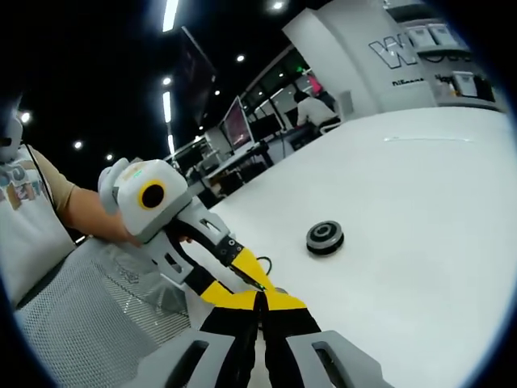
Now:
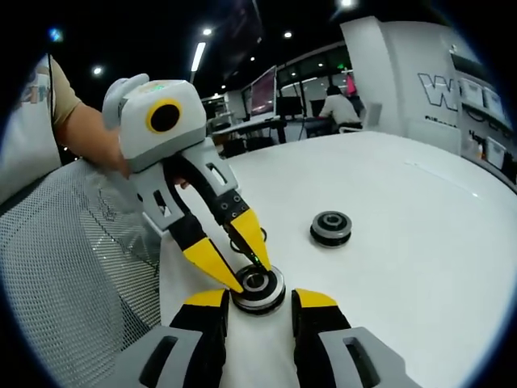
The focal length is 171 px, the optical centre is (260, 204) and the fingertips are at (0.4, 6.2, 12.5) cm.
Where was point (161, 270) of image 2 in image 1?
[190, 314]
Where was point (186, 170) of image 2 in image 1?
[185, 229]
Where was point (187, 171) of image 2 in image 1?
[186, 231]
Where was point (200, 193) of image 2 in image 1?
[203, 245]
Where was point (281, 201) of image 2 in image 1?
[278, 226]
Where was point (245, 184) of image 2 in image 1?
[245, 220]
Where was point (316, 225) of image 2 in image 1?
[309, 240]
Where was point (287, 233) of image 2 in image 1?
[288, 253]
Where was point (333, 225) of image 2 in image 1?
[324, 235]
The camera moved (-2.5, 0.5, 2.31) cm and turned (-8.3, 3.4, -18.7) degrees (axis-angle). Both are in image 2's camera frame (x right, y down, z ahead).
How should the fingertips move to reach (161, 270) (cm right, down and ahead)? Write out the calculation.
Same point in image 1: (190, 314)
Lens distortion: too large to triangulate
Estimated depth ≈ 16.0 cm
Right of the camera ≈ -11.3 cm
Down from the camera ≈ 7.4 cm
Offset = (right, down, depth) − fingertips = (-11.3, 7.4, 16.0) − (0.4, 6.2, 12.5) = (-11.7, 1.2, 3.5) cm
Between the fingers? no
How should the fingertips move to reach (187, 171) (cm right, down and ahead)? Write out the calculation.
Same point in image 1: (186, 231)
Lens distortion: too large to triangulate
Estimated depth ≈ 13.3 cm
Right of the camera ≈ -6.2 cm
Down from the camera ≈ -2.8 cm
Offset = (right, down, depth) − fingertips = (-6.2, -2.8, 13.3) − (0.4, 6.2, 12.5) = (-6.6, -9.0, 0.8) cm
Between the fingers? no
